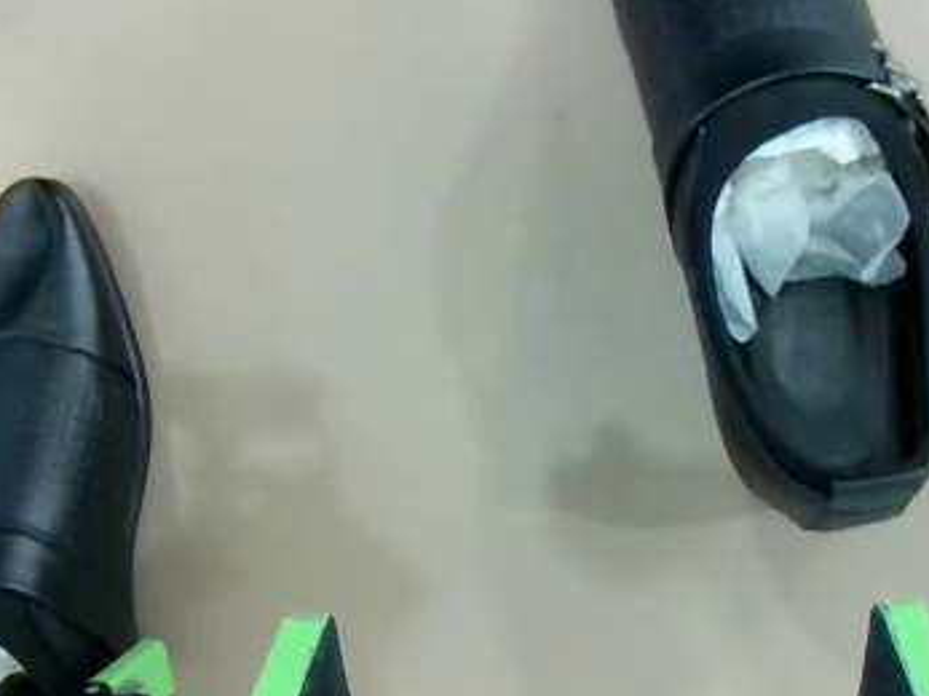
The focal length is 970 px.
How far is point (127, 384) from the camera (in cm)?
34.0
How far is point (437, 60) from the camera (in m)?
0.351
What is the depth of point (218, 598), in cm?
35.9
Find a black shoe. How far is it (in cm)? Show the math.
Position in the image: (748, 38)
Endpoints: (658, 171), (918, 106)
Span in pixels = sqrt((918 - 658)**2 + (171 - 106)**2) = 268 px
Physical span ~ 7.7 cm
Depth = focal length * physical span / span in pixels = 970 * 7.7 / 268 = 27.9 cm
